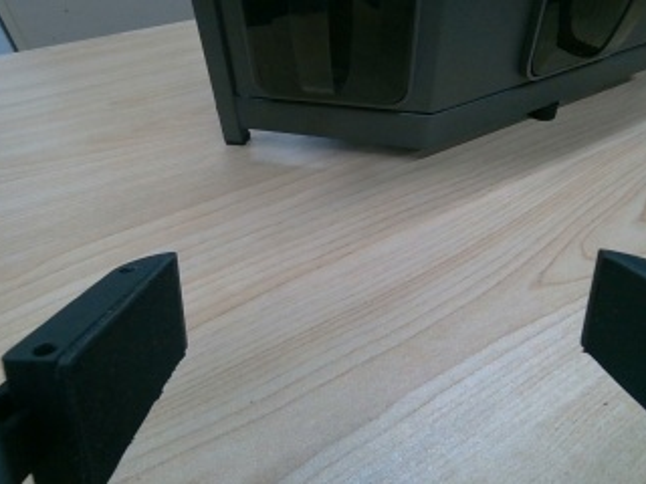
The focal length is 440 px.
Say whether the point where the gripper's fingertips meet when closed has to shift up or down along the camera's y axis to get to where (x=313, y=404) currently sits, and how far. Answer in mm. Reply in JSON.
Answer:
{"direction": "down", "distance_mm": 43}

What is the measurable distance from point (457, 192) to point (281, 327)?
11.2cm

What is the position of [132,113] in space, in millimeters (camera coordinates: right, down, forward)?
(-130, -87, 302)

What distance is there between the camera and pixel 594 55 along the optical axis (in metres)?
0.230

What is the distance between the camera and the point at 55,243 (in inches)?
7.89

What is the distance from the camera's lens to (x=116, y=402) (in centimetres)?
7.0

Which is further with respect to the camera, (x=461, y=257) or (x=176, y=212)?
(x=176, y=212)

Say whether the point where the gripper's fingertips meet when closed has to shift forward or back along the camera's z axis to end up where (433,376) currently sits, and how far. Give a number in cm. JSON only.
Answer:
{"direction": "forward", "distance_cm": 2.7}

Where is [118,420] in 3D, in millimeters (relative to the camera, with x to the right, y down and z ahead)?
(-32, 28, 70)

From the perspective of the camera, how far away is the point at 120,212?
0.216 m

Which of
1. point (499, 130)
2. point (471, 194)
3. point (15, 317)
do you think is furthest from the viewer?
point (499, 130)

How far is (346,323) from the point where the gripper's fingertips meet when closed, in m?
0.050

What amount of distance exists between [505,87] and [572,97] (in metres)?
0.087

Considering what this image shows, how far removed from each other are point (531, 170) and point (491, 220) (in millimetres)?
50

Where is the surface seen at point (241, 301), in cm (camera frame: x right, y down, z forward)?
(-3.1, 2.3, 16.8)

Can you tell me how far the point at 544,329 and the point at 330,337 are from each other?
75 millimetres

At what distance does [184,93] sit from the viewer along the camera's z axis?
0.324m

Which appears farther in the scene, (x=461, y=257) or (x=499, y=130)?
(x=499, y=130)

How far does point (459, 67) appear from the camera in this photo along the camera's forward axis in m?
0.206

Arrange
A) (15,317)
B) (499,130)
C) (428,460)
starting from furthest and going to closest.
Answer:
(499,130) > (15,317) > (428,460)

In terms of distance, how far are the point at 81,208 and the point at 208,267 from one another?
0.282ft

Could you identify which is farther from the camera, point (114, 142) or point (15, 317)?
point (114, 142)

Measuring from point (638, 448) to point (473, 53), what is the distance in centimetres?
17.2

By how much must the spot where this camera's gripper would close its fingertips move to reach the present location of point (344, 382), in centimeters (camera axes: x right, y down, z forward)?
(-0.6, 3.7, 2.7)

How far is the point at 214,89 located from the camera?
9.30 inches

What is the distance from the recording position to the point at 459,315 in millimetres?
158

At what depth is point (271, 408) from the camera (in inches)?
5.32
